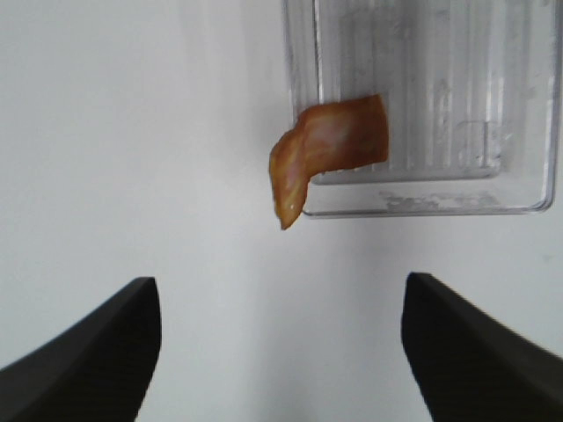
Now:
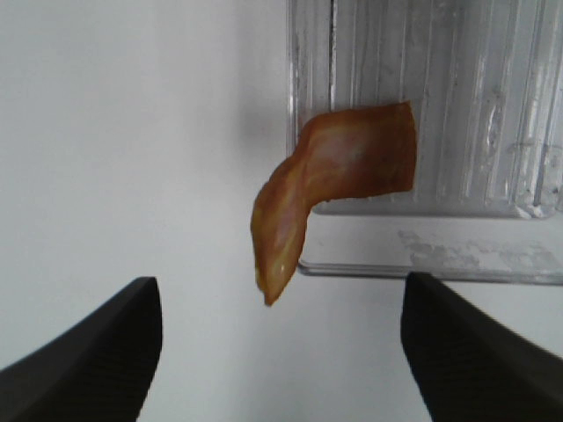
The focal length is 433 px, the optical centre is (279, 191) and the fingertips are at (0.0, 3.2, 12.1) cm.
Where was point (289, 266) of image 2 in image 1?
[297, 206]
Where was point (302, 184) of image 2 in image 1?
[302, 153]
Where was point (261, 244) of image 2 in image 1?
[277, 182]
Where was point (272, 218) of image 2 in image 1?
[283, 167]
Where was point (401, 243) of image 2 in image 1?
[380, 198]
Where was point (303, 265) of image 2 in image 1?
[307, 212]
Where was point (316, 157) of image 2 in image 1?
[311, 138]
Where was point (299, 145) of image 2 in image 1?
[298, 124]
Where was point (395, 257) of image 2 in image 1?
[375, 204]
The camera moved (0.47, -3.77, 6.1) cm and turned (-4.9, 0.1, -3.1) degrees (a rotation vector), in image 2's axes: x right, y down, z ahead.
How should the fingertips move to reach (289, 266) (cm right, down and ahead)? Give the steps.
In image 1: (297, 206)
Lens distortion: small
With the camera's turn undone = (297, 206) rotated by (4.9, -0.1, 3.1) degrees = (296, 170)
Parallax in y = 170 − 266 = -96 px
Pixels from centre = 170 − 191 = -21 px
Depth = (focal length × move down − pixels from centre × move ahead) / parallax = (433 × (-3.77) − (-21) × 6.1) / (-96) = (-1632.41 − (-128.1)) / (-96) = -1504.31 / (-96) = 15.7 cm
Right of the camera = (x − centre x) × depth / focal length = (289 − 279) × 15.7 / 433 = 0.4 cm
Down from the camera = (y − centre y) × depth / focal length = (266 − 191) × 15.7 / 433 = 2.7 cm
From the fingertips = (right, down, depth) − fingertips = (0.4, 2.7, 15.7) − (0.0, 3.2, 12.1) = (0.4, -0.5, 3.6) cm
Would closing now pinch that exact spot? no
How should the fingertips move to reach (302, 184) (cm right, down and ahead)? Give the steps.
In image 1: (302, 153)
Lens distortion: small
With the camera's turn undone = (302, 153) rotated by (4.9, -0.1, 3.1) degrees = (305, 117)
Parallax in y = 117 − 184 = -67 px
Pixels from centre = 117 − 191 = -74 px
Depth = (focal length × move down − pixels from centre × move ahead) / parallax = (433 × (-3.77) − (-74) × 6.1) / (-67) = (-1632.41 − (-451.4)) / (-67) = -1181.01 / (-67) = 17.6 cm
Right of the camera = (x − centre x) × depth / focal length = (302 − 279) × 17.6 / 433 = 0.9 cm
Down from the camera = (y − centre y) × depth / focal length = (184 − 191) × 17.6 / 433 = -0.3 cm
From the fingertips = (right, down, depth) − fingertips = (0.9, -0.3, 17.6) − (0.0, 3.2, 12.1) = (0.9, -3.5, 5.5) cm
Would closing now pinch that exact spot? no
